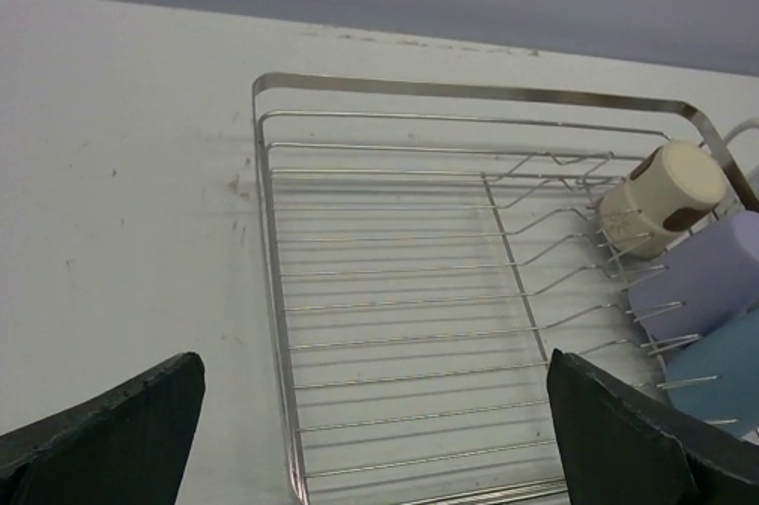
**Pushing the lavender cup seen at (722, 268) leftward: does that bring it nearer the image centre?
a) no
b) yes**
b

**If the image centre were the origin and the x-axis pointed left, would the lavender cup's x value be positive or negative?
a) negative
b) positive**
a

